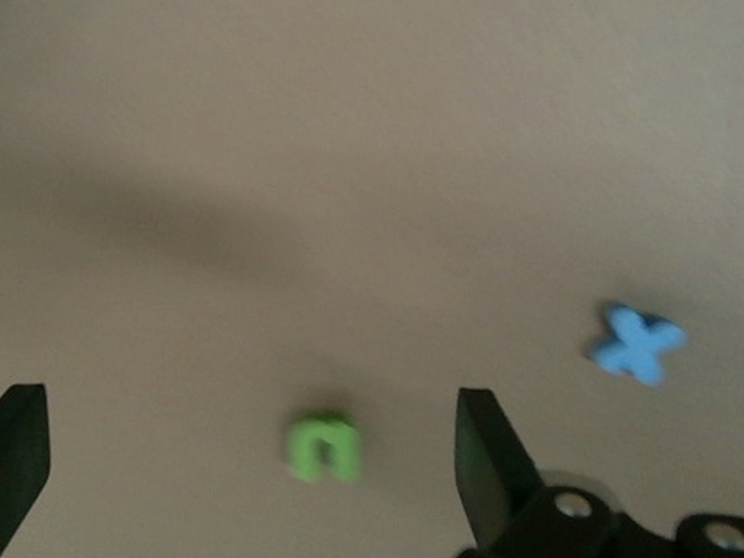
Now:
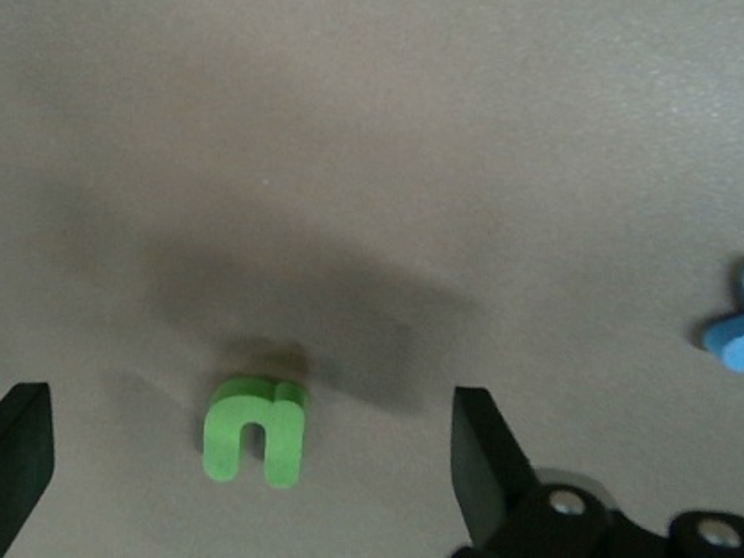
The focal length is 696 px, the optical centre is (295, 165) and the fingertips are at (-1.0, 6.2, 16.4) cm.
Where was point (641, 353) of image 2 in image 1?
[553, 360]
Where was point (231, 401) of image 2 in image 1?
[301, 425]
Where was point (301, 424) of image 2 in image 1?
[352, 437]
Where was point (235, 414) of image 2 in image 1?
[304, 433]
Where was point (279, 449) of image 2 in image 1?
[341, 455]
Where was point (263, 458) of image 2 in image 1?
[331, 464]
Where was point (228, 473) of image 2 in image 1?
[309, 476]
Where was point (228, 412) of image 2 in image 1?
[299, 432]
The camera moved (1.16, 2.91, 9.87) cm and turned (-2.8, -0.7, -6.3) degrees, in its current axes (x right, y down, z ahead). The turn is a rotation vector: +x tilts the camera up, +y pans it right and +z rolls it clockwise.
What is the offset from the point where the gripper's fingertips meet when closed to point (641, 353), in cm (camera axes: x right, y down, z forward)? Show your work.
In image 1: (553, 360)
Lens distortion: small
Without the rotation = (553, 360) rotated by (2.8, 0.7, 6.3) degrees = (538, 352)
Parallax in x = 538 − 641 = -103 px
Pixels from centre = 538 − 295 = 243 px
Depth = (focal length × move right − pixels from centre × move ahead) ÷ parallax = (696 × 1.16 − 243 × 9.87) ÷ (-103) = (807.36 − 2398.41) ÷ (-103) = -1591.05 ÷ (-103) = 15.4 cm
Right of the camera = (x − centre x) × depth ÷ focal length = (641 − 295) × 15.4 ÷ 696 = 7.7 cm
Down from the camera = (y − centre y) × depth ÷ focal length = (353 − 165) × 15.4 ÷ 696 = 4.2 cm
Offset = (right, down, depth) − fingertips = (7.7, 4.2, 15.4) − (-1.0, 6.2, 16.4) = (8.7, -2.0, -1.0) cm
Would closing now pinch that exact spot? no
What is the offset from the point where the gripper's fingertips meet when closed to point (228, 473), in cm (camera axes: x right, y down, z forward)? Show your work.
In image 1: (309, 476)
Lens distortion: small
Without the rotation = (309, 476) rotated by (2.8, 0.7, 6.3) degrees = (285, 436)
Parallax in x = 285 − 228 = 57 px
Pixels from centre = 285 − 295 = -10 px
Depth = (focal length × move right − pixels from centre × move ahead) ÷ parallax = (696 × 1.16 − (-10) × 9.87) ÷ 57 = (807.36 − (-98.7)) ÷ 57 = 906.06 ÷ 57 = 15.9 cm
Right of the camera = (x − centre x) × depth ÷ focal length = (228 − 295) × 15.9 ÷ 696 = -1.5 cm
Down from the camera = (y − centre y) × depth ÷ focal length = (473 − 165) × 15.9 ÷ 696 = 7.0 cm
Offset = (right, down, depth) − fingertips = (-1.5, 7.0, 15.9) − (-1.0, 6.2, 16.4) = (-0.5, 0.8, -0.5) cm
Would closing now pinch that exact spot? yes
